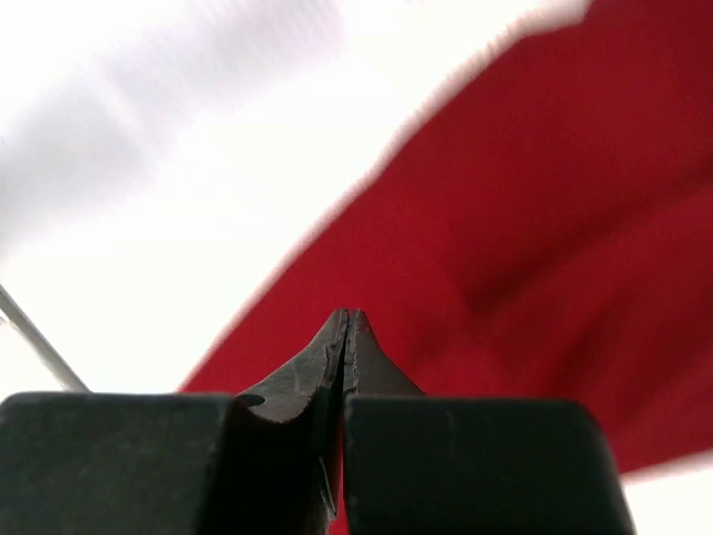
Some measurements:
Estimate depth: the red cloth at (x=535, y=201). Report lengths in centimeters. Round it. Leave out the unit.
18
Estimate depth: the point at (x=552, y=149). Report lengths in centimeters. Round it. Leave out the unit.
18
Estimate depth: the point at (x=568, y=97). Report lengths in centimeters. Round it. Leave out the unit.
17
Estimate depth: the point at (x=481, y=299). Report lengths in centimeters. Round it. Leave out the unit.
21
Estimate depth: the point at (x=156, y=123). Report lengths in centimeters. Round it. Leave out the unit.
23
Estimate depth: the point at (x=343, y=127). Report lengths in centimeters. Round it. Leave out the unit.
20
